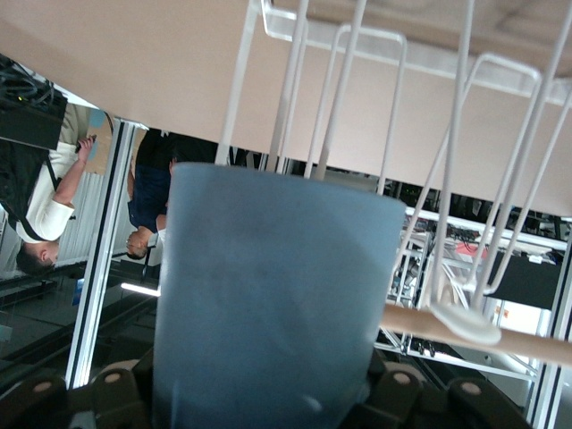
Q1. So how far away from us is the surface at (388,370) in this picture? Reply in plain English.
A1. Around 4.5 in.

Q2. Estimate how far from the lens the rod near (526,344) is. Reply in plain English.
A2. 6.0 in.

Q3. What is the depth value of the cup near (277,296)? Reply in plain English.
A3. It's 3.5 in away.

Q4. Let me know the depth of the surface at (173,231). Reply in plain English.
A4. I'd estimate 4.0 in.

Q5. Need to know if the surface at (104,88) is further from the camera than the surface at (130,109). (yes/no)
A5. no

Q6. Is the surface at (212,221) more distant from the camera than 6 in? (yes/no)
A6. no

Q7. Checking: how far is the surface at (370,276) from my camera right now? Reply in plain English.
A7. Depth: 3.9 in.

